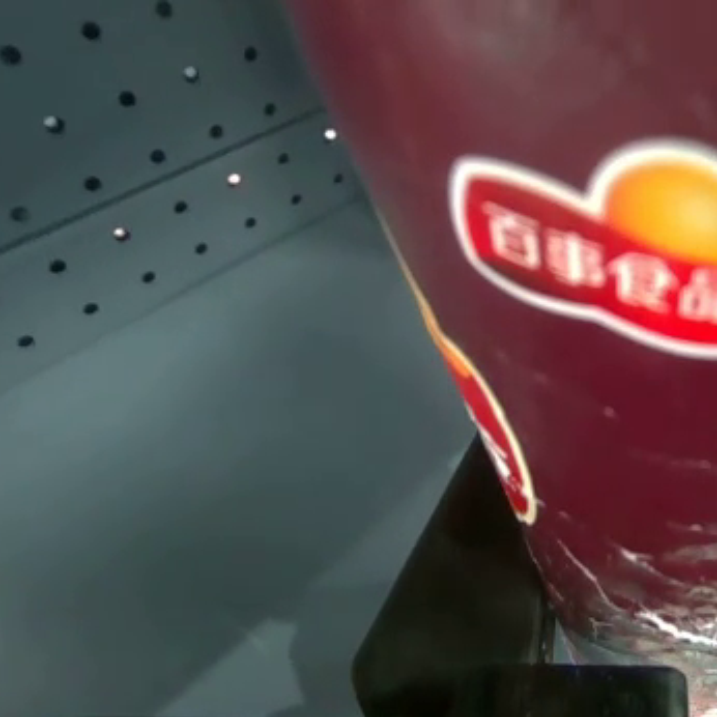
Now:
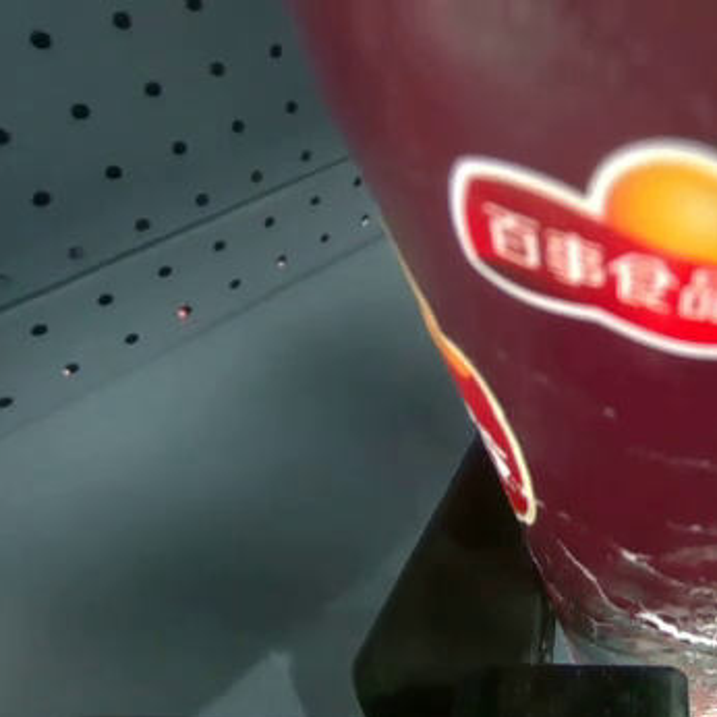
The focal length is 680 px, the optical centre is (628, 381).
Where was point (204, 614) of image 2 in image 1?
[177, 597]
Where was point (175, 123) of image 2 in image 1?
[120, 71]
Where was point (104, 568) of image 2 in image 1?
[68, 552]
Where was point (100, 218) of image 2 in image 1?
[44, 177]
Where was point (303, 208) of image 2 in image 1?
[270, 166]
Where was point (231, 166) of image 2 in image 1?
[186, 119]
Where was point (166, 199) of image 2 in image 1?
[117, 156]
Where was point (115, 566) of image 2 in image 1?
[79, 549]
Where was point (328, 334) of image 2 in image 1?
[302, 300]
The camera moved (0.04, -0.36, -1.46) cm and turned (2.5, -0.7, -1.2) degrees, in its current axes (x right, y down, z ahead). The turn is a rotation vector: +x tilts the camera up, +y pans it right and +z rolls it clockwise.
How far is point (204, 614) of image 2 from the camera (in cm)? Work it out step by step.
Same point in image 1: (177, 597)
Lens distortion: small
Without the rotation = (177, 597) rotated by (-2.5, 0.7, 1.2) degrees = (178, 619)
Disparity in x = 178 - 204 = -26 px
Pixels from centre = 178 - 628 = -450 px
Depth = (focal length * move right - pixels from centre * move ahead) / disparity = (680 * 0.04 - (-450) * (-1.46)) / (-26) = (27.2 - 657) / (-26) = -629.8 / (-26) = 24.2 cm
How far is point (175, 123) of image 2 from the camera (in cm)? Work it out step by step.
Same point in image 1: (120, 71)
Lens distortion: too large to triangulate
Estimated depth ≈ 25.9 cm
